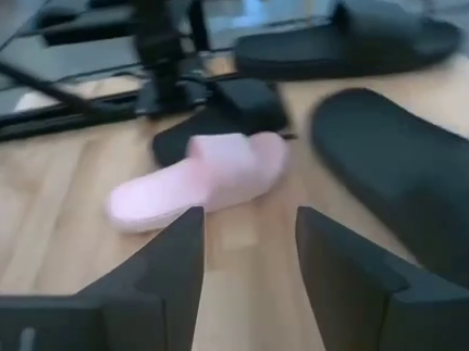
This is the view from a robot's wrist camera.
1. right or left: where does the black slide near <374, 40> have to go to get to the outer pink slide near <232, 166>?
left
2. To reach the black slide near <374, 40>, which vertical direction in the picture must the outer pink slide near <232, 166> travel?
up
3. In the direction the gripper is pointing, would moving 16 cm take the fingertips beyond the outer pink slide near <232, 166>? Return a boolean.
false
